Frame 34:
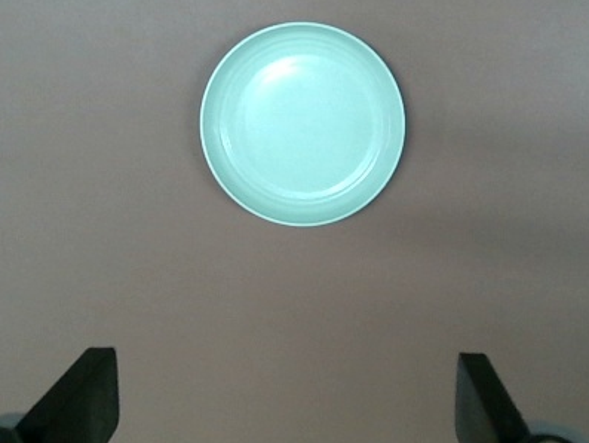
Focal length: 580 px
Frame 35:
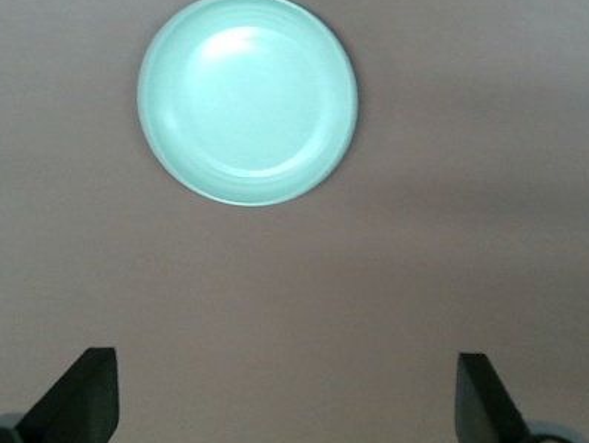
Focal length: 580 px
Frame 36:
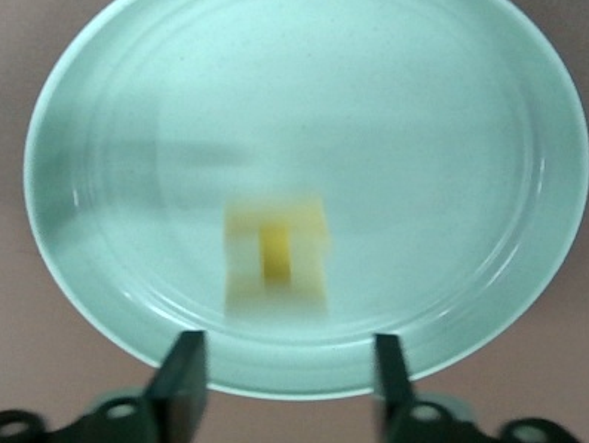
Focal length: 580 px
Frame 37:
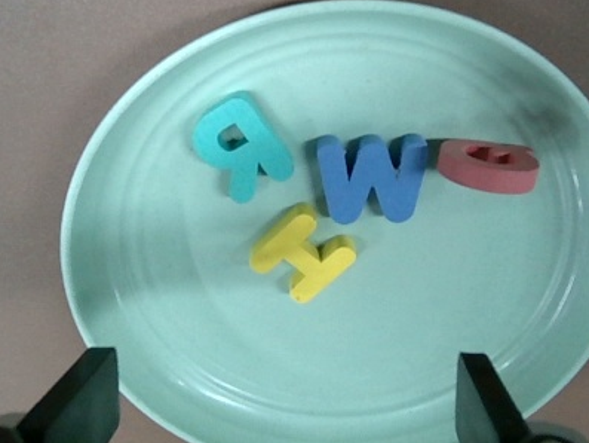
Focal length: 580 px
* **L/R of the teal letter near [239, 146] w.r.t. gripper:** Left
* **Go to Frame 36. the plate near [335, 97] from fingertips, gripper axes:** 0.014 metres right / 0.082 metres up / 0.051 metres forward
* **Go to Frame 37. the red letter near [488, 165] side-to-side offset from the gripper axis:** 0.062 metres right
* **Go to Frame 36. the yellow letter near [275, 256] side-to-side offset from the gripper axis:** 0.011 metres left
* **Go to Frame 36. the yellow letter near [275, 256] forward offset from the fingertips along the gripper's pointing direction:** 0.081 metres
